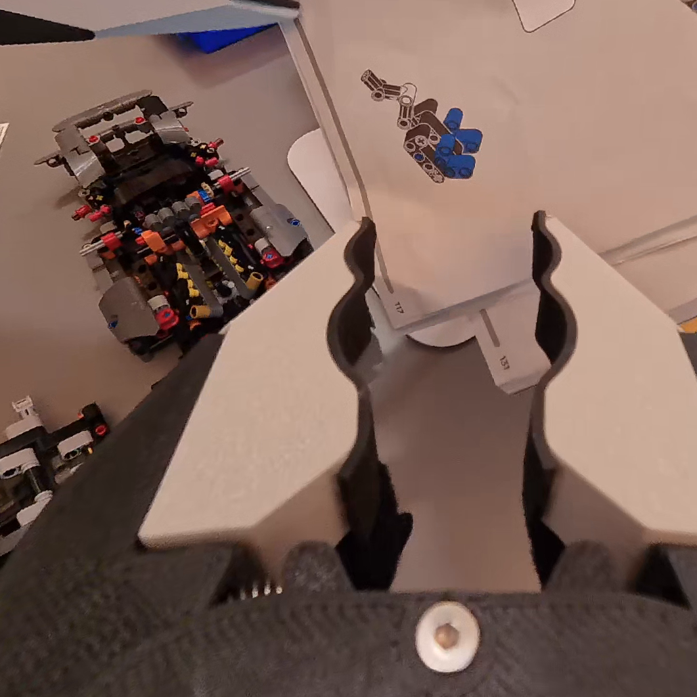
Question: Along the camera's viewing axis, how much farther is point (57, 147) than point (544, 386)?
Answer: 0.386 m

Question: Work out how far point (629, 365) is from the camera's viewpoint.
Answer: 0.079 m

Question: what is distance of point (474, 73) to the camera
Answer: 0.152 m

Question: what is distance of point (178, 264) to the camera
Answer: 0.346 m

